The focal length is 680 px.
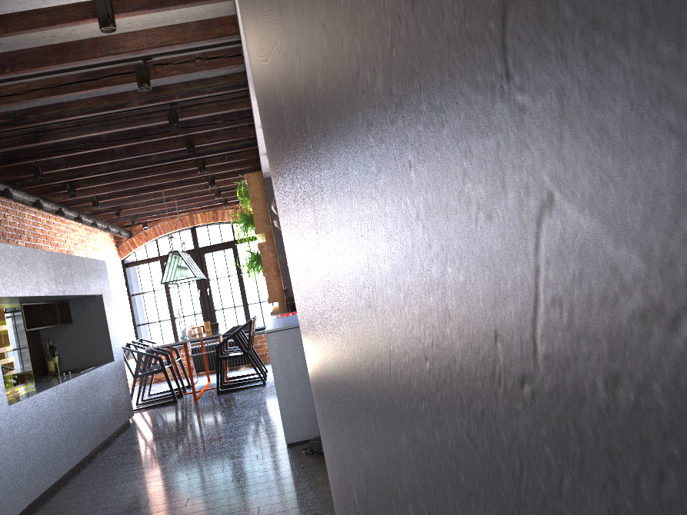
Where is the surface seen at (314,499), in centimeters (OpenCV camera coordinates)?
(-15, 126, 354)

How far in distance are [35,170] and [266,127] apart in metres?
4.97

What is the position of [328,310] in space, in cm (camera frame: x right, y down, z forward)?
(-2, 6, 77)

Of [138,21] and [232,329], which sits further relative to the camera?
[232,329]

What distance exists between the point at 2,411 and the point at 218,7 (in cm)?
281

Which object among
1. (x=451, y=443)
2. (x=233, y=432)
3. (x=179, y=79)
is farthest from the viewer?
(x=233, y=432)

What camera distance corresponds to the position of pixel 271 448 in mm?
4870

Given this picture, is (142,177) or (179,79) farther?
(142,177)

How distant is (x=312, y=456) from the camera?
175 inches

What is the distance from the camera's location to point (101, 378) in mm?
6552

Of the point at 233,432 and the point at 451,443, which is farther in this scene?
the point at 233,432

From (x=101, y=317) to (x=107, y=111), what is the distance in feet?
9.72

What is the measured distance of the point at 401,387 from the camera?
1.06 feet

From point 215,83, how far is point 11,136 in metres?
1.75

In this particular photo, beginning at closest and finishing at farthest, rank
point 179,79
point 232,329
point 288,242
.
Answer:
point 288,242 < point 179,79 < point 232,329

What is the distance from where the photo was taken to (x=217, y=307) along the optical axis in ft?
156

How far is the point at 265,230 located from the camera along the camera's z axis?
26.3ft

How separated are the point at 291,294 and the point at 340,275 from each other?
7351 millimetres

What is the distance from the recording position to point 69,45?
3.87 metres

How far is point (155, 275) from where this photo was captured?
46.7 m

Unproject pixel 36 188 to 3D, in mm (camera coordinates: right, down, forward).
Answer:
(-3322, -745, 7308)

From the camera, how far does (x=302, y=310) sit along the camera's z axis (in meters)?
1.85

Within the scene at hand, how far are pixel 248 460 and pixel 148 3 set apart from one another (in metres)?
2.96
